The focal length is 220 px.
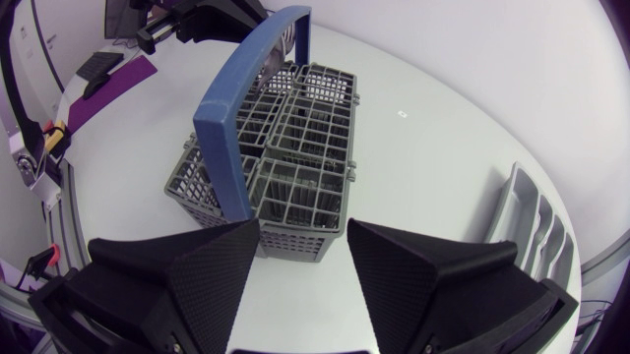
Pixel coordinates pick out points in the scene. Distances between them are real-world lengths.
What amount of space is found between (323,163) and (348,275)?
14.8 centimetres

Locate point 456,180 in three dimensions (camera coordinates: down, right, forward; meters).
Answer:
(0.026, 0.264, 0.329)

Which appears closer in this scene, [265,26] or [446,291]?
[446,291]

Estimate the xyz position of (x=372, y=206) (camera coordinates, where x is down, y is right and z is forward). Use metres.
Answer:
(0.056, 0.092, 0.296)

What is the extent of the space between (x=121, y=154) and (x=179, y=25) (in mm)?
313

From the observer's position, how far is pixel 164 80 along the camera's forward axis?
1.548ft

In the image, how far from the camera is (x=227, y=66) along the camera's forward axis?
0.326ft

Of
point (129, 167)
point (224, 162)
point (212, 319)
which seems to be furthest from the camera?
point (129, 167)

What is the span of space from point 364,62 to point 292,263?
0.525m

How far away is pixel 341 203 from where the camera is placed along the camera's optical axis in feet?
0.541

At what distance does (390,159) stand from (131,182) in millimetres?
436

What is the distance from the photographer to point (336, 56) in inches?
21.74

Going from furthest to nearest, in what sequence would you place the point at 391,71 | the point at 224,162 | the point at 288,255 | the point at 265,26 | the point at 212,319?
the point at 391,71
the point at 288,255
the point at 265,26
the point at 224,162
the point at 212,319

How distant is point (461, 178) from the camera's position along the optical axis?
0.332 metres

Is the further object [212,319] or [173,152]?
[173,152]

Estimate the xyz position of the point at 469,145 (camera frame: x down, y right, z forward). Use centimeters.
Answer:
(-4.4, 34.8, 38.5)

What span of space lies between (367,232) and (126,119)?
1.777ft

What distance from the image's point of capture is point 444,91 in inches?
19.80

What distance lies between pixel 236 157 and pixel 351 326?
0.227 metres

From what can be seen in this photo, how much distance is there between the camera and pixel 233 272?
0.083 meters

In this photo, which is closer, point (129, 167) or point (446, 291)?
point (446, 291)

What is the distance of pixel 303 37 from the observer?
23.1 centimetres

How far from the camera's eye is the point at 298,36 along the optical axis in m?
0.230
